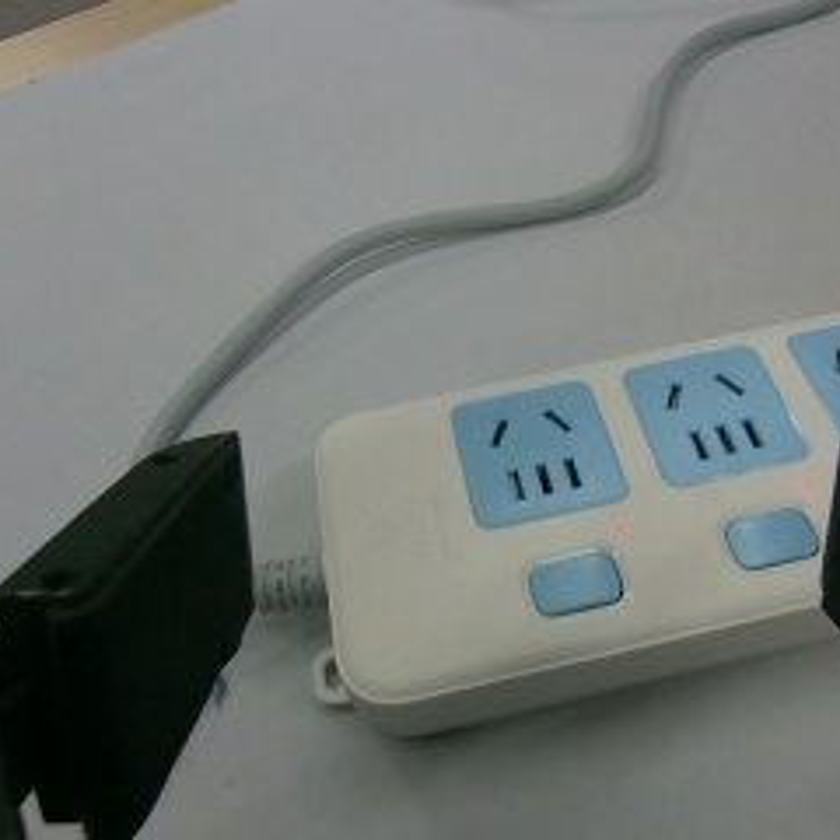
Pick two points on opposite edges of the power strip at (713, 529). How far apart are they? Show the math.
True size ≈ 7.2 cm
Endpoints: (670, 351), (744, 657)
Size in the image = √((744 - 670)² + (657 - 351)²) = 315 px
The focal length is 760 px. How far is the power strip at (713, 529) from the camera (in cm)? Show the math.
Distance = focal length × true size / size in the image = 760 × 7.2 / 315 = 17.4 cm
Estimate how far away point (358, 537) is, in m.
0.163
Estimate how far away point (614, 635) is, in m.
0.148
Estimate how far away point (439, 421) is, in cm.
17.8
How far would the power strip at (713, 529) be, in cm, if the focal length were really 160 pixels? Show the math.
Distance = focal length × true size / size in the image = 160 × 7.2 / 315 = 3.7 cm
